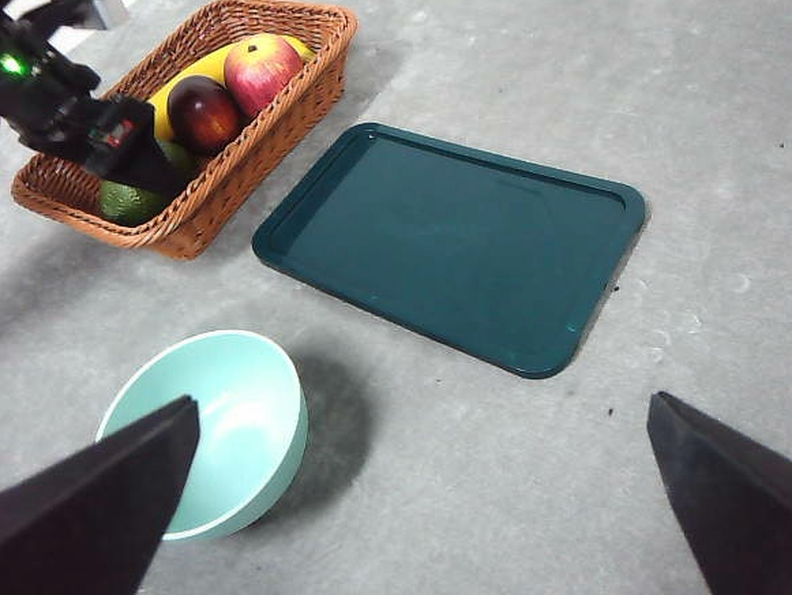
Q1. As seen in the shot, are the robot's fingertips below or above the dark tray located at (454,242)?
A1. Below.

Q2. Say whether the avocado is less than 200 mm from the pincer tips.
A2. No.

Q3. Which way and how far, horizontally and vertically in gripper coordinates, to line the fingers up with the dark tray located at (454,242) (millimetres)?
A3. Right: 22 mm / down: 74 mm.

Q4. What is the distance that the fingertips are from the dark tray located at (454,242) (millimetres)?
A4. 327 mm.

